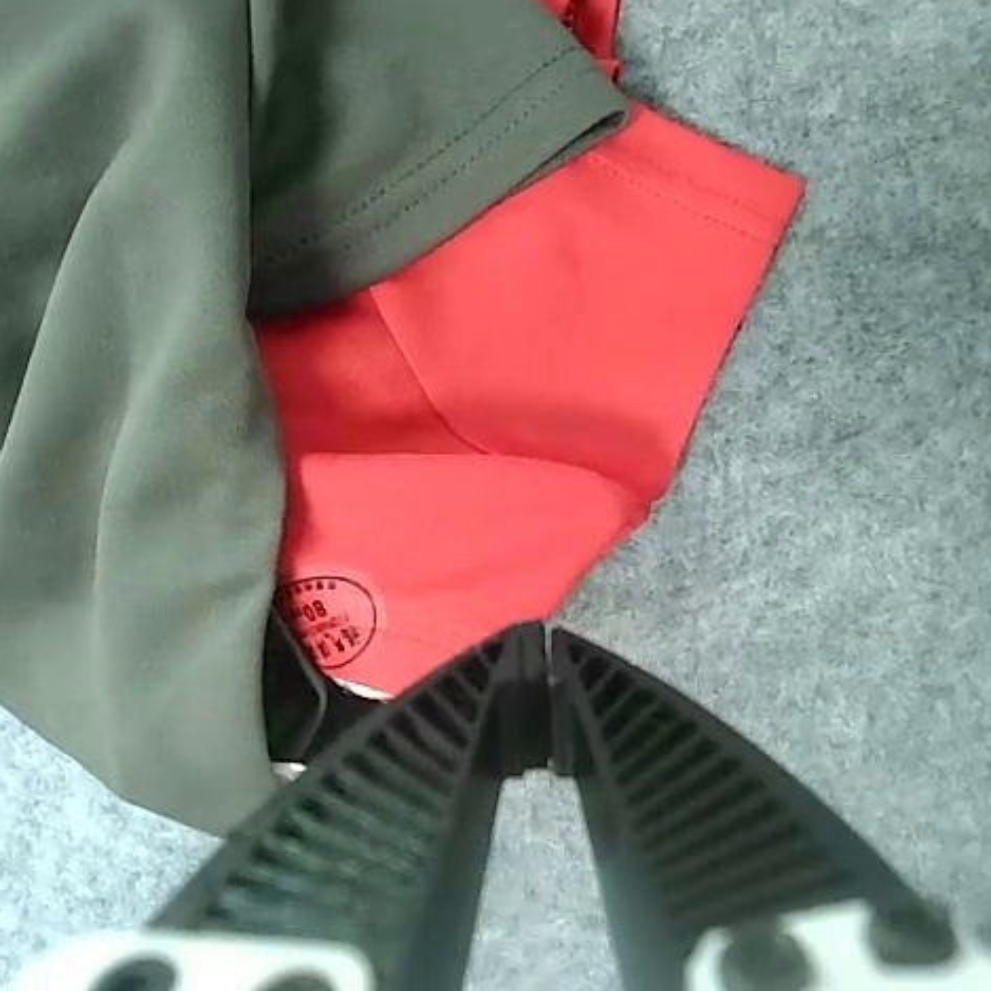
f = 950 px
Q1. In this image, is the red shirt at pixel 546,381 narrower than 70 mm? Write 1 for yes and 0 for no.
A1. 0

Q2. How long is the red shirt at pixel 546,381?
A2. From one end to the other, the red shirt at pixel 546,381 is roughly 135 mm.

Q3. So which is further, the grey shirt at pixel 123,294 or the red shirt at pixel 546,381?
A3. Seen from the camera, of the grey shirt at pixel 123,294 and the red shirt at pixel 546,381 the further one is the red shirt.

